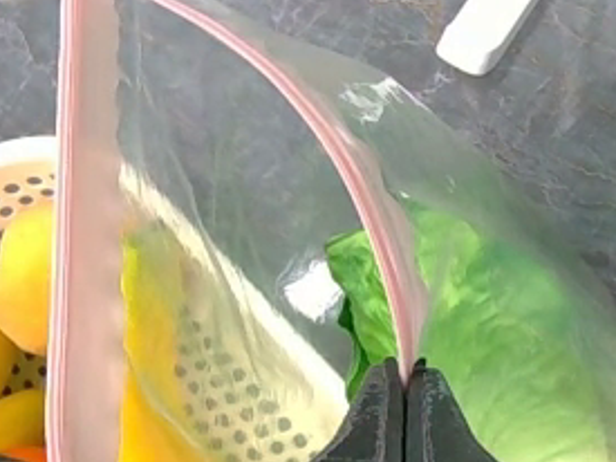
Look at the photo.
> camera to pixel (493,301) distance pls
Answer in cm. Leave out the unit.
27.6
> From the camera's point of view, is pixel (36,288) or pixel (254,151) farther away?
pixel (254,151)
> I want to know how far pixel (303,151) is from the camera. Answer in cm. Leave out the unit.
47.6
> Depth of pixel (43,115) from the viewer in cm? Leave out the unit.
53.5
